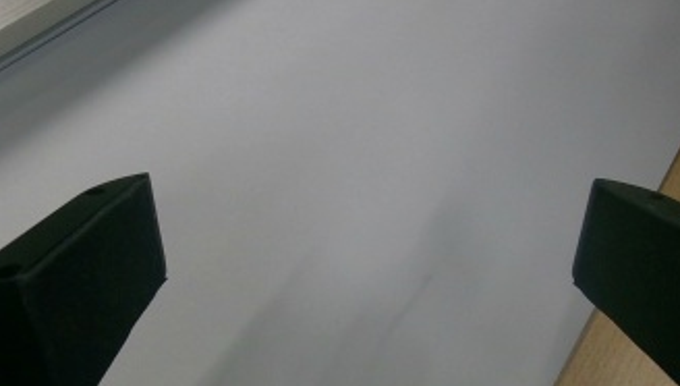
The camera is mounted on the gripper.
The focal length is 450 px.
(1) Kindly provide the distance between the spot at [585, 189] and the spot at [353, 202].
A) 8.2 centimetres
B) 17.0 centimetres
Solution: A
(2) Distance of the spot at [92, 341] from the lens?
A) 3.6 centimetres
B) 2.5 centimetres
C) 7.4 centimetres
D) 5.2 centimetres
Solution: C
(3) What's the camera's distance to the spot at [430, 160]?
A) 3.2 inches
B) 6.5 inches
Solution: B
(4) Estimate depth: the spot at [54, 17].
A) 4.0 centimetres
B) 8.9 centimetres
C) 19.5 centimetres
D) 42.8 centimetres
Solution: C
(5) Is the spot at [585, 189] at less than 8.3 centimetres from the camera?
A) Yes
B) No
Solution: B
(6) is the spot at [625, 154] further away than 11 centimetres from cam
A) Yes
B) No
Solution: A
